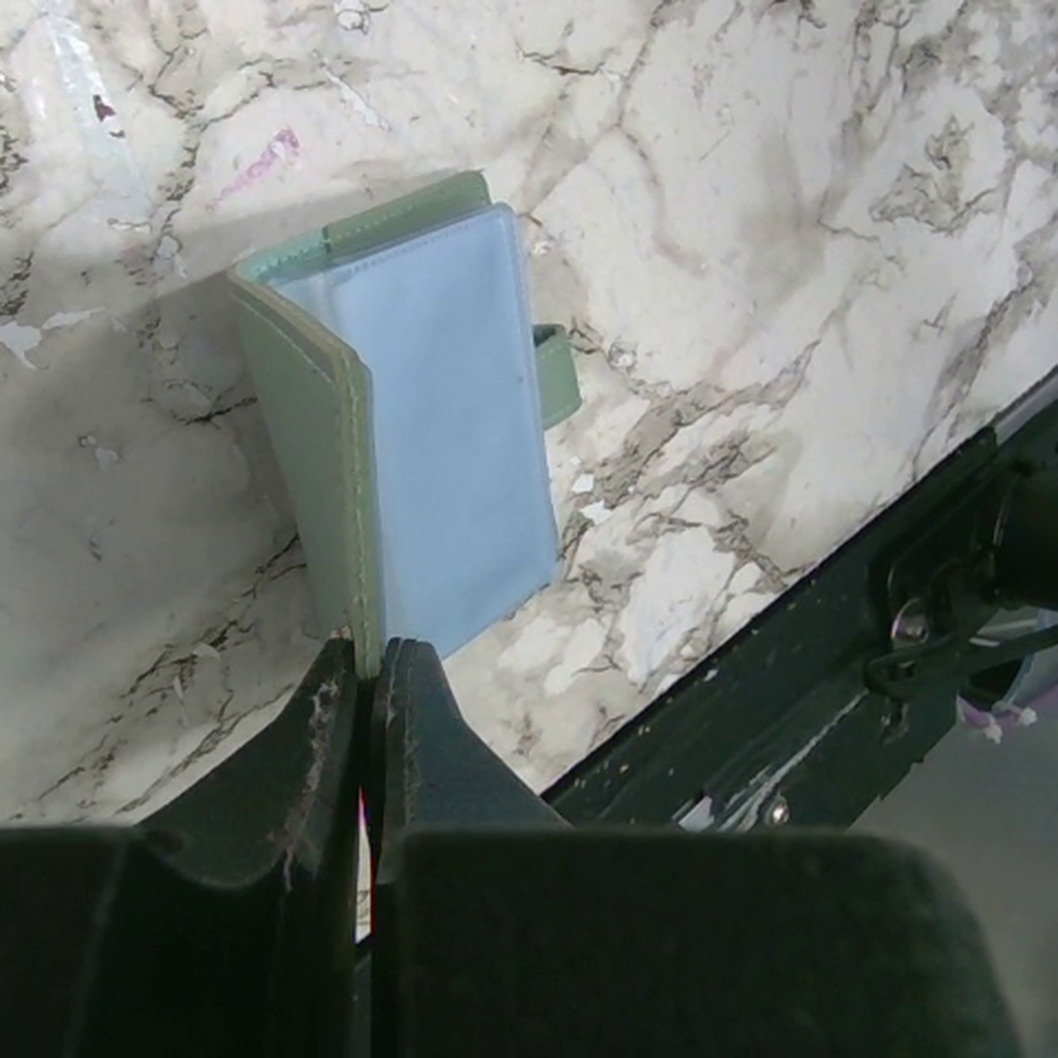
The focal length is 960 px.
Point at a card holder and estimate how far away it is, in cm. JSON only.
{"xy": [444, 422], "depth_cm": 21.4}
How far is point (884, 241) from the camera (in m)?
0.344
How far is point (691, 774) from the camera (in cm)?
33.4
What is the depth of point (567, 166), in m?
0.250
